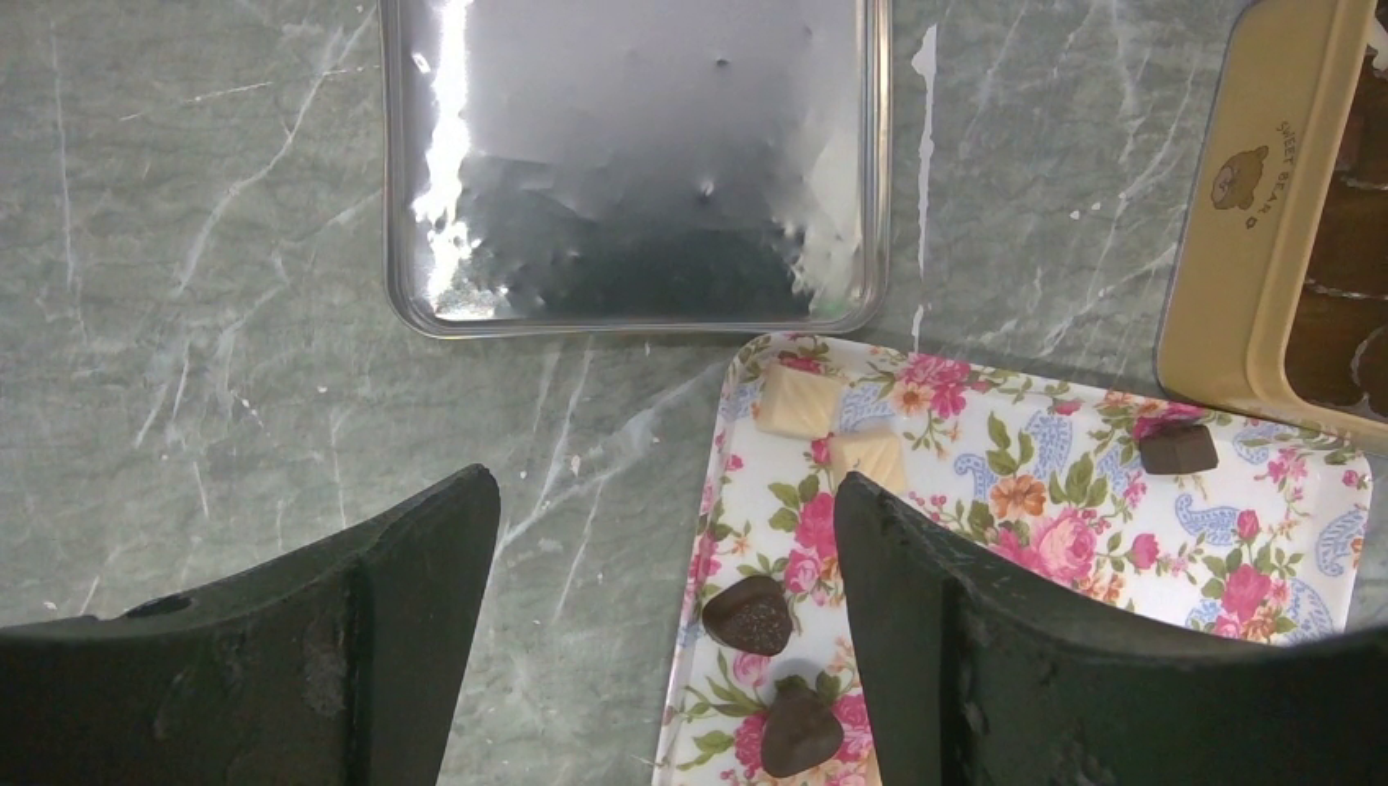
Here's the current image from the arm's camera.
How wide do my fingers need to spread to hold the chocolate at 743,613? (Unit: centimeters) -> 3
Now determine: the chocolate at 743,613 or the floral tray, which is farther from the camera? -> floral tray
How far is the shiny metal lid from me, looking through this camera? (Unit: centimeters) -> 27
